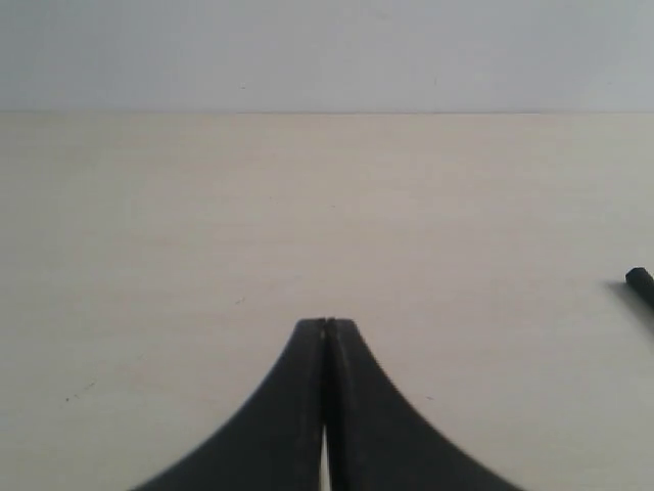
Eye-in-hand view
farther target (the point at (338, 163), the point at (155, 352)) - The point at (338, 163)
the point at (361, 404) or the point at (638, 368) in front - The point at (361, 404)
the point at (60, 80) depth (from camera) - 24.0 in
